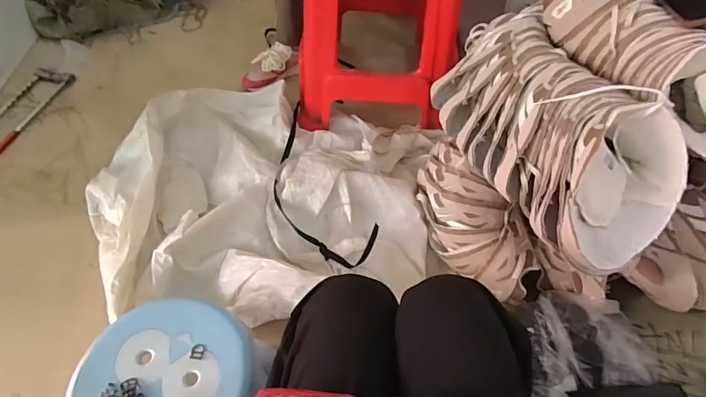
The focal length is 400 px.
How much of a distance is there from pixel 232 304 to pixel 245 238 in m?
0.130

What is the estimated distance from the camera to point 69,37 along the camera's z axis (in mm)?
1205

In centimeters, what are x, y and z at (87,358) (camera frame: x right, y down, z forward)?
(-35.7, 21.5, 53.1)

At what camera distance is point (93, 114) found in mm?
1056

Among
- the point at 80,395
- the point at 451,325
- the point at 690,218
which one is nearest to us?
the point at 451,325

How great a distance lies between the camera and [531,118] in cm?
61.5

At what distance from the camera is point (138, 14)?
1.270 meters

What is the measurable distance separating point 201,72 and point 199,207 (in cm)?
50.3

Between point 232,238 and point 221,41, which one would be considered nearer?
point 232,238

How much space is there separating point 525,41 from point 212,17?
3.383 feet

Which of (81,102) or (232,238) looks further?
(81,102)

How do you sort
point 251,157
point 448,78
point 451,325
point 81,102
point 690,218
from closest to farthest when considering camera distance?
point 451,325 < point 690,218 < point 448,78 < point 251,157 < point 81,102

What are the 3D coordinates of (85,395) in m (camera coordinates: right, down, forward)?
(-0.339, 0.250, 0.500)

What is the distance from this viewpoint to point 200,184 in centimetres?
88.2

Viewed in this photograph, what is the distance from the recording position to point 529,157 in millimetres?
613

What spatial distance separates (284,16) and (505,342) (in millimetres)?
940

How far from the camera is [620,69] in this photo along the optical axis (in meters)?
0.628

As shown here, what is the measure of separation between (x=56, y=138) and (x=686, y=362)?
4.422ft

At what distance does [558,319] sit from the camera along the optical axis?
2.103ft

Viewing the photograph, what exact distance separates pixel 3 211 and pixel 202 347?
652mm

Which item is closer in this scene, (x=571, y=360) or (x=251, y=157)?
(x=571, y=360)

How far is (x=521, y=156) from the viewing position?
2.025ft

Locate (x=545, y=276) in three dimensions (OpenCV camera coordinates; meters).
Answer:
(0.355, 0.143, 0.732)
